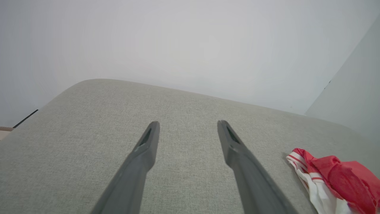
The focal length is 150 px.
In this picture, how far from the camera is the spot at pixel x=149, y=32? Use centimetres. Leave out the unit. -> 48.6
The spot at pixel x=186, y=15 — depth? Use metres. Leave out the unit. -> 0.463
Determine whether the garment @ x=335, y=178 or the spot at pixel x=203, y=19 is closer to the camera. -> garment @ x=335, y=178
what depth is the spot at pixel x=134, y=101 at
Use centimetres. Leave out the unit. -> 35.4
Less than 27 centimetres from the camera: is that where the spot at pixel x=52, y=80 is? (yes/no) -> no
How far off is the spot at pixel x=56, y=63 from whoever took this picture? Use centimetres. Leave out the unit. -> 51.0
